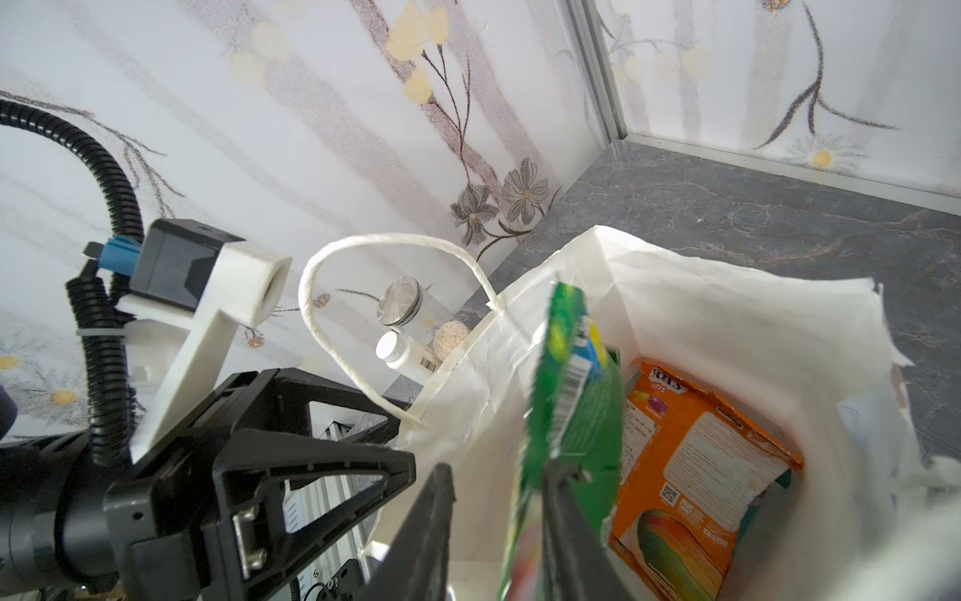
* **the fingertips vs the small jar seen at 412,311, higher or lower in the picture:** Lower
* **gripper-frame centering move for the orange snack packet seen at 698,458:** Right: 6.3 in; down: 5.4 in
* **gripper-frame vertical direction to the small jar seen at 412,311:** Down
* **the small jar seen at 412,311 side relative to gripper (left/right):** Left
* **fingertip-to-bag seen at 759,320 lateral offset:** Right: 5.2 in
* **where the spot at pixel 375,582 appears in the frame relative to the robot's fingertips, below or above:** Below
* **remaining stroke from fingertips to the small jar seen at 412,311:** 12.5 in
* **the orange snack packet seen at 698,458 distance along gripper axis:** 4.5 in
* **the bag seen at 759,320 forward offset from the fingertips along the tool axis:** 3.1 in
